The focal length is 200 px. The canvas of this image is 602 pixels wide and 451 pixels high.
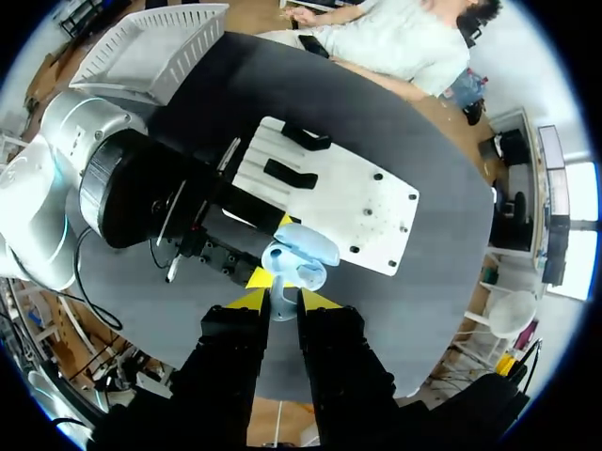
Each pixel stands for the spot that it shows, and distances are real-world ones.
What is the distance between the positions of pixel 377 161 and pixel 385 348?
0.37 metres

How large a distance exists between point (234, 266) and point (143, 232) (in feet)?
0.24

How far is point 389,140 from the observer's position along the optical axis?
306 millimetres

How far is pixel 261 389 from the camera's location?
0.28 meters

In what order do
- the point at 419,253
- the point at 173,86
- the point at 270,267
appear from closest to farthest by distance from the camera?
the point at 270,267
the point at 173,86
the point at 419,253

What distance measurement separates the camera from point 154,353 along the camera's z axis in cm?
25.1

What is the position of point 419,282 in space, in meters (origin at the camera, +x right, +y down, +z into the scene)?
(0.256, 0.125, 0.319)

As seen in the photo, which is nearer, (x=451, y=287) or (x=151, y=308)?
(x=151, y=308)

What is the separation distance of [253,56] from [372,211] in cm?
34.7

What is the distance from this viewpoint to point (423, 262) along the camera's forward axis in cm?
31.9

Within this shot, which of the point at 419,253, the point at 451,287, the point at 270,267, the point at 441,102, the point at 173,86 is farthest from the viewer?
the point at 441,102

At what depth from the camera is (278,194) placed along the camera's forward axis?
0.27 m

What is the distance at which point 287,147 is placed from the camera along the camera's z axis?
0.27 m

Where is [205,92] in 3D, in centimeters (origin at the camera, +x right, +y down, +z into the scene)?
(-14.2, -21.4, 26.4)

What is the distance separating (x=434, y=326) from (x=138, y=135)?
0.59 meters

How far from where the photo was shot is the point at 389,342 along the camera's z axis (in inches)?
12.36

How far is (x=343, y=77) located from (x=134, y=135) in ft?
1.19

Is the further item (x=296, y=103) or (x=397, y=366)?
(x=397, y=366)

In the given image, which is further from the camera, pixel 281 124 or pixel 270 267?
pixel 281 124

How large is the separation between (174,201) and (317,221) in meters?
0.20

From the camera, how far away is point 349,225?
11.35 inches

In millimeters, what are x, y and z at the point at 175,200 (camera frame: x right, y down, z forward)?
(-82, -13, 126)

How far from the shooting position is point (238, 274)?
14.2 cm
